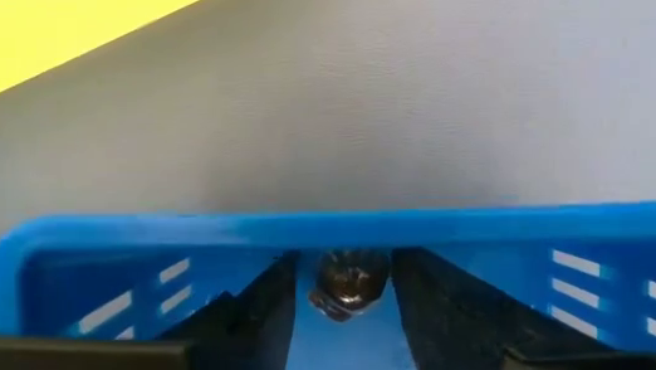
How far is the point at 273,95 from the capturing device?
10.3 centimetres

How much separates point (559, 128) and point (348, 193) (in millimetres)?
54

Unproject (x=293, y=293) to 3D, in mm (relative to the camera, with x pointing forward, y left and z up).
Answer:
(81, 7, -22)

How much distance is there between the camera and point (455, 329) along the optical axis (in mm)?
73

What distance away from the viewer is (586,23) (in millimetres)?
100

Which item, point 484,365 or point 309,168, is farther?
point 309,168

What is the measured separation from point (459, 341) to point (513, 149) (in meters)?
0.054

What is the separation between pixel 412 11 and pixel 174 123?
66mm

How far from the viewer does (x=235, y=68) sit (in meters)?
0.102

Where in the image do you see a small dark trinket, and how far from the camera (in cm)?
(348, 280), 10.0 cm

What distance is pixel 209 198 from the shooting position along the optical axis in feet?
0.350

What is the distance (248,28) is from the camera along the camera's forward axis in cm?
10.0

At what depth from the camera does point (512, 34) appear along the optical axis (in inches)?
3.96

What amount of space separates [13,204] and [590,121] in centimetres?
15.4

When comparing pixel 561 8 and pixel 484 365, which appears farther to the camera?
pixel 561 8

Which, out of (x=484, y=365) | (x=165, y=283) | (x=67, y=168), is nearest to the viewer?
(x=484, y=365)

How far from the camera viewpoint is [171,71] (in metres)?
0.102

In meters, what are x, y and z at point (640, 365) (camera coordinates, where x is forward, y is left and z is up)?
(0.039, -0.029, -0.017)
